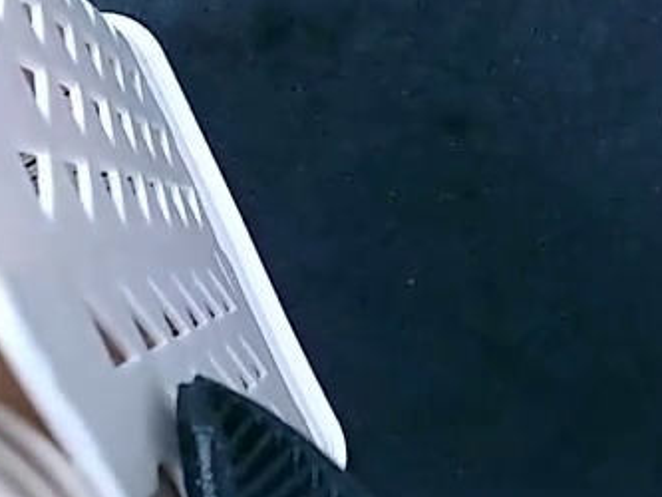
the spot at (527, 346) distance from lens:
21.6 cm
the spot at (358, 52) depth estimate:
21.0 cm
the spot at (559, 173) depth from viewpoint:
21.3 cm
the spot at (635, 130) distance from viewpoint:
21.3 cm
